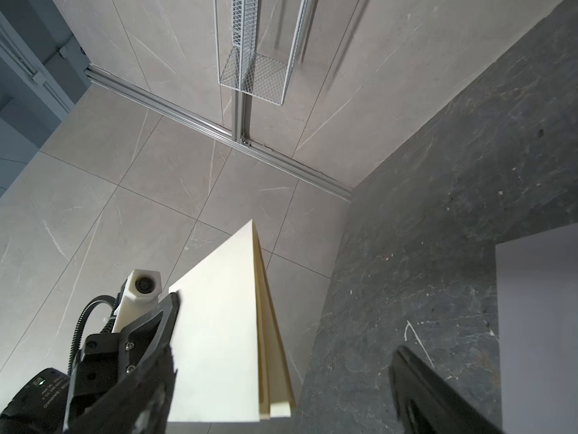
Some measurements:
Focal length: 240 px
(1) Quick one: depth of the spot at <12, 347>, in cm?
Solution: 57.2 centimetres.
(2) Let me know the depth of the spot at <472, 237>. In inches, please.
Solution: 11.5 inches.
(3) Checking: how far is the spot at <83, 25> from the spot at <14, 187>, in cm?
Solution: 47.0 centimetres.
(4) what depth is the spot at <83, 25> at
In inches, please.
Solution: 26.0 inches.
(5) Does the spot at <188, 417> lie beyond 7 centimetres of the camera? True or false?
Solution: True.
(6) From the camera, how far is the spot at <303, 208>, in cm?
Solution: 83.0 centimetres.
